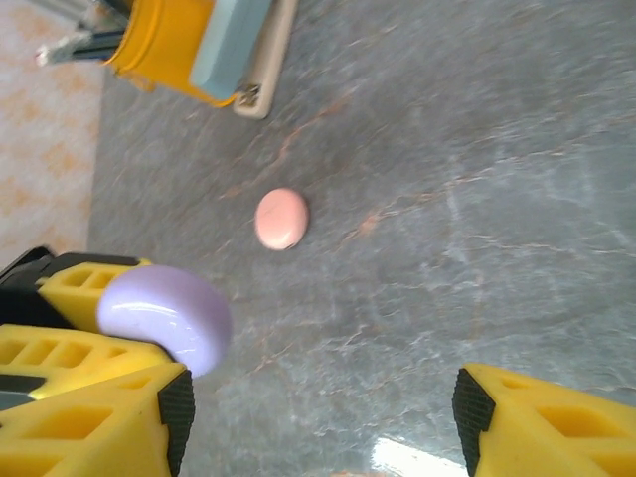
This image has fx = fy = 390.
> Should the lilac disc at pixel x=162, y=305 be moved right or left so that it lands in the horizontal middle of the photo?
right
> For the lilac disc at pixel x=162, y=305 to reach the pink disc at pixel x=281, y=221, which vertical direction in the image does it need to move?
up
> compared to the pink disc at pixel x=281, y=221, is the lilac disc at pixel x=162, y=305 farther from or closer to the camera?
closer
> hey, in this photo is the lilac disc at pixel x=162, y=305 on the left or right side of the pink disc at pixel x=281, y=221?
left
